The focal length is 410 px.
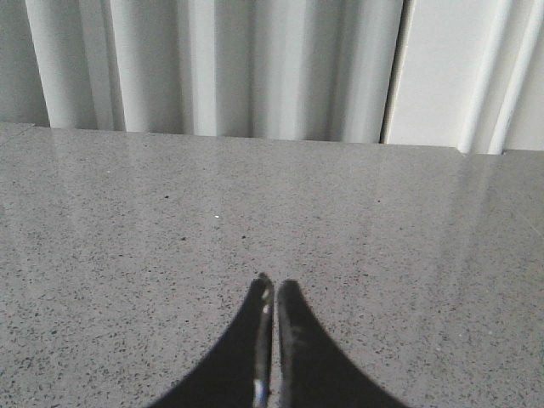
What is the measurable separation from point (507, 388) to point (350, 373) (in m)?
0.272

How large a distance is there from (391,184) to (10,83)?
0.608m

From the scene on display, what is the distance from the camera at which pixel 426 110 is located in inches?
25.63

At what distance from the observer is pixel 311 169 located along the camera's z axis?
580 millimetres

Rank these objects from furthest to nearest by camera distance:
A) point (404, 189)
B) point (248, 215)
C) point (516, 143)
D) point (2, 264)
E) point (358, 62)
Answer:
point (516, 143), point (358, 62), point (404, 189), point (248, 215), point (2, 264)

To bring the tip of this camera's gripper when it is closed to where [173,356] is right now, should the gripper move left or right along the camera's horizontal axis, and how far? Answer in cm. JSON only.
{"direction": "left", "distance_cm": 7.1}

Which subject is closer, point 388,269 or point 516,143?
point 388,269

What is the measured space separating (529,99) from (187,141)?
20.60 inches

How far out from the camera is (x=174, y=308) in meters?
0.330

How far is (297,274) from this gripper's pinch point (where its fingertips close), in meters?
0.261

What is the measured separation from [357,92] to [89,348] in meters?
0.514

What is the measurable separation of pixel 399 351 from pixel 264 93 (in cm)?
46.5

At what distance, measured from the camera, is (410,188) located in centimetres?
54.0

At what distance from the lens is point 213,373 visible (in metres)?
0.072

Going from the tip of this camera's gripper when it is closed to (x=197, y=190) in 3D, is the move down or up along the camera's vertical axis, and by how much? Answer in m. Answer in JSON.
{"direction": "up", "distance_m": 0.037}

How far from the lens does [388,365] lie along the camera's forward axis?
291mm

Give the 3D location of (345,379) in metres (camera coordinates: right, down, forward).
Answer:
(0.011, 0.030, 0.067)

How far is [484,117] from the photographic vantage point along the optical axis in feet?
2.099

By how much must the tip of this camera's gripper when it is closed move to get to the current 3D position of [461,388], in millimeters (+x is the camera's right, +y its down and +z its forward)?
(123, 96, 161)

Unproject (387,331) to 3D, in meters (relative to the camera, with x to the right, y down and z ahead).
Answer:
(0.085, 0.104, 0.319)

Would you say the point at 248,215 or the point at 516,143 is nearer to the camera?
the point at 248,215

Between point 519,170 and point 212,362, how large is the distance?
647mm

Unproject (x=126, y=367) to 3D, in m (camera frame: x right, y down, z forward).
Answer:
(-0.100, 0.115, 0.281)

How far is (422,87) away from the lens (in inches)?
24.94

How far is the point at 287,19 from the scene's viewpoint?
0.599 meters

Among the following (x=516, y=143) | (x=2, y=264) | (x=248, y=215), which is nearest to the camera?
(x=2, y=264)

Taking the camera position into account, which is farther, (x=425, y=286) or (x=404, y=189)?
(x=404, y=189)
